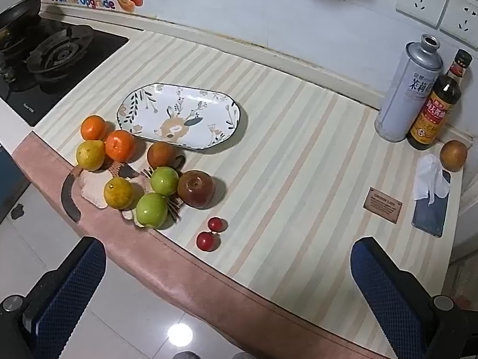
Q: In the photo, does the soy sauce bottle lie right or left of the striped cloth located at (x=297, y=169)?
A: right
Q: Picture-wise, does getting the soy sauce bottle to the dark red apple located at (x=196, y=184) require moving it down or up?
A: down
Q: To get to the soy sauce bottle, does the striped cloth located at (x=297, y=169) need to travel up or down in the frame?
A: up
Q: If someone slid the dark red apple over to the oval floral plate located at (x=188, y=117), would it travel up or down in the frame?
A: up
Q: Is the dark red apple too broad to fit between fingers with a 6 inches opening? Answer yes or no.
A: No.
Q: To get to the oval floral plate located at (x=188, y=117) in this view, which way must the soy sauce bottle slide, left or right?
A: left
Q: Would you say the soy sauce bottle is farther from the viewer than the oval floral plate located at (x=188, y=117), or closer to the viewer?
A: closer
